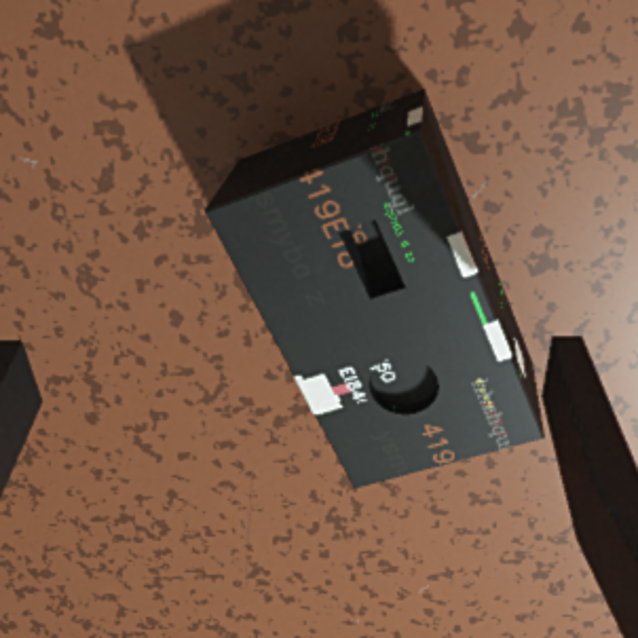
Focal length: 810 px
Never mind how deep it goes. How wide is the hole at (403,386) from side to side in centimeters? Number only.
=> 1.4
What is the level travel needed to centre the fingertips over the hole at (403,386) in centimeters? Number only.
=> 2.7
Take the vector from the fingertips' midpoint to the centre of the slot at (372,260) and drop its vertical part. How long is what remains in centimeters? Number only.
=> 1.5
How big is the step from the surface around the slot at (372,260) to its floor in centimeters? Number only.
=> 0.8
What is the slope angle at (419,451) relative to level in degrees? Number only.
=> 0
